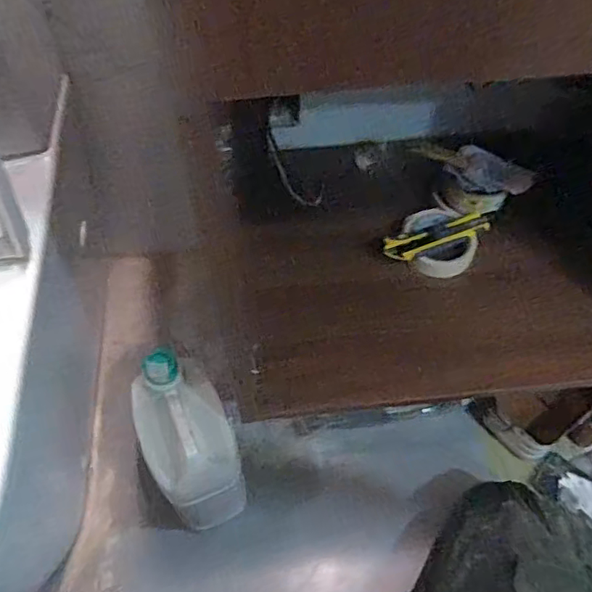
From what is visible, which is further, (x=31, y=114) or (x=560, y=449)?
(x=560, y=449)

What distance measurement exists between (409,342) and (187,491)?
0.414 m

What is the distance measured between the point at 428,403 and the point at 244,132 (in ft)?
1.652

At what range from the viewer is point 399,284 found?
34.39 inches

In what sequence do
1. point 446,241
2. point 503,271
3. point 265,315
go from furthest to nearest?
point 265,315
point 503,271
point 446,241

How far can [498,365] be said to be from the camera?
2.812ft

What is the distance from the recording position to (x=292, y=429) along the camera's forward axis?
0.900 m

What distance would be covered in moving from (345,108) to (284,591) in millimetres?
696

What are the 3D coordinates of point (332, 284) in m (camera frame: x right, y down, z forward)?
(0.057, -0.018, 0.888)

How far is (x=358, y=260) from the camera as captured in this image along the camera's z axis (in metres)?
0.872

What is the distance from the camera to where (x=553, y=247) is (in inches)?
30.11

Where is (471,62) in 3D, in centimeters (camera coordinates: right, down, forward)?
(22.1, -29.3, 71.4)

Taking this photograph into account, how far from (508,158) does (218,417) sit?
499 mm

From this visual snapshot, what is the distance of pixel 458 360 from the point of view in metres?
0.877

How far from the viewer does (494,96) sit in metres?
0.719

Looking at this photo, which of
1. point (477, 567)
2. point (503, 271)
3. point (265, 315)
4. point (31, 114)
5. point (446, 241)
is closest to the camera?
point (31, 114)

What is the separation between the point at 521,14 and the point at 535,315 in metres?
0.393

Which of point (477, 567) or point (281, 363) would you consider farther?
point (281, 363)

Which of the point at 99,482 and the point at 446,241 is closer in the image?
the point at 446,241

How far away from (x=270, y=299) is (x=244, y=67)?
34.3cm

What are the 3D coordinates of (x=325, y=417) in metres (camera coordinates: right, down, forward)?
(0.047, 0.194, 0.909)

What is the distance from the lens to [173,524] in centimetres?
84.3

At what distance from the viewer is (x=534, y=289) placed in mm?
802
